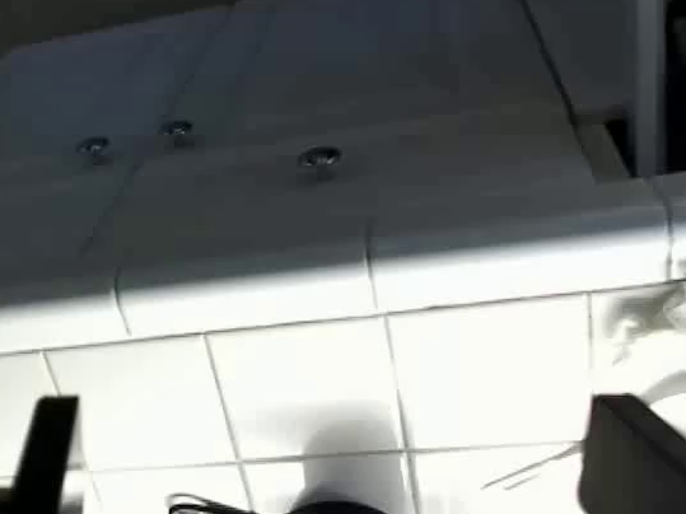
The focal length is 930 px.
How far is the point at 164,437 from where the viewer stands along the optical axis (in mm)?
627

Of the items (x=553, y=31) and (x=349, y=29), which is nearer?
(x=553, y=31)

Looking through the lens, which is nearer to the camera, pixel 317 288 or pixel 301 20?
pixel 317 288

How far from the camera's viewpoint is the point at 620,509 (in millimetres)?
155

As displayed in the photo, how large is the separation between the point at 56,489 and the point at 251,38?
1.06m

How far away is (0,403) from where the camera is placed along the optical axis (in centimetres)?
62.2

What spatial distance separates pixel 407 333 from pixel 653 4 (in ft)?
0.79

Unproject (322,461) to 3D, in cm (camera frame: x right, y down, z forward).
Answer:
(-1.4, 13.7, 62.7)

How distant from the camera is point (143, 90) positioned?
1013 mm

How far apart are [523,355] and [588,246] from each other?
7.8 cm

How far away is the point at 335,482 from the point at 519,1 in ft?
2.03

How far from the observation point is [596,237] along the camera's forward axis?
0.54m

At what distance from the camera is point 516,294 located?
557 mm

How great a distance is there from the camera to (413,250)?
552 mm

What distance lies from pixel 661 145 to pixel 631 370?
0.16 metres

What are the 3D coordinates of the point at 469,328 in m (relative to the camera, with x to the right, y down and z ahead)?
(0.072, 0.043, 0.572)

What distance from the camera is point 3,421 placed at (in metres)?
0.63

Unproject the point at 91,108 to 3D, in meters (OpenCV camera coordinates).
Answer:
(-0.271, -0.162, 0.990)

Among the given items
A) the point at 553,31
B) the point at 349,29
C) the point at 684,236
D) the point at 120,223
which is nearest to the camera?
the point at 684,236

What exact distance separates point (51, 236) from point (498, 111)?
0.35 meters

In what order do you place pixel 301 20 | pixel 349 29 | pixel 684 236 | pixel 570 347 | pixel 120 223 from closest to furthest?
pixel 684 236 → pixel 570 347 → pixel 120 223 → pixel 349 29 → pixel 301 20

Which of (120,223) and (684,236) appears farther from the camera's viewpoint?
(120,223)

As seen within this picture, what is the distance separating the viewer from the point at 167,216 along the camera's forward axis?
2.205 ft
